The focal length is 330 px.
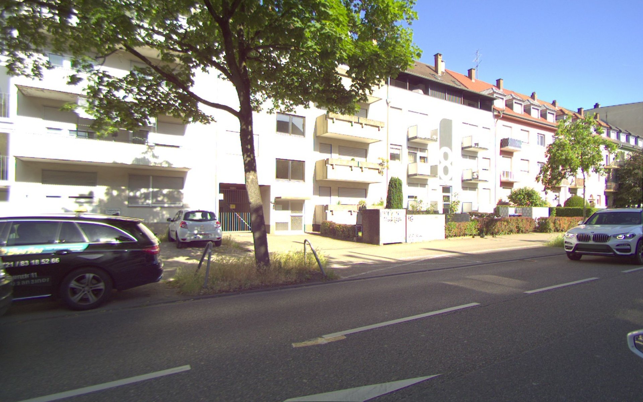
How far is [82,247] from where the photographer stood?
5210 millimetres

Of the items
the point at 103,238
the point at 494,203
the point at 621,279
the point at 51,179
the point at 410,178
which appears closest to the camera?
the point at 103,238

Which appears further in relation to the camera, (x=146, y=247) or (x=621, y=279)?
(x=621, y=279)

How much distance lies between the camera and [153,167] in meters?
16.7

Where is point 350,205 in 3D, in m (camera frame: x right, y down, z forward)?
(1.72, 0.11, 21.13)

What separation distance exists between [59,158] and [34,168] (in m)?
0.95

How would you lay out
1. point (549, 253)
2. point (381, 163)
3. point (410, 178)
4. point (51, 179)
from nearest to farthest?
point (549, 253) → point (51, 179) → point (381, 163) → point (410, 178)

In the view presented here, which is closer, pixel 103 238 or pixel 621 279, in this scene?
pixel 103 238

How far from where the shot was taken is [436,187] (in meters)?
27.6

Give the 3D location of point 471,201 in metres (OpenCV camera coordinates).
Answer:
(13.39, -0.21, 29.91)

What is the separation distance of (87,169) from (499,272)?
1720 centimetres

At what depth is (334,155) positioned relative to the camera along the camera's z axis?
22530 mm

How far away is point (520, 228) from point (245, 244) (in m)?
17.2

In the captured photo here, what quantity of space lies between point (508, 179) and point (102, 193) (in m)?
33.8

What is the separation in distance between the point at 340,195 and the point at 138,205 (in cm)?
1218

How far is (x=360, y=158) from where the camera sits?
21572 millimetres

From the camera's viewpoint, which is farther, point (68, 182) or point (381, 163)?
point (381, 163)

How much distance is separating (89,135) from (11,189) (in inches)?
143

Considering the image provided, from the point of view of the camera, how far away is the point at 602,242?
10.0 m

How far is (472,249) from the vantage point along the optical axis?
492 inches

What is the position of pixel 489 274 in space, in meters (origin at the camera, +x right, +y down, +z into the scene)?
(3.88, 1.61, 7.75)

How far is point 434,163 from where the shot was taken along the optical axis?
1034 inches

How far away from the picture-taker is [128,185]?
1615cm
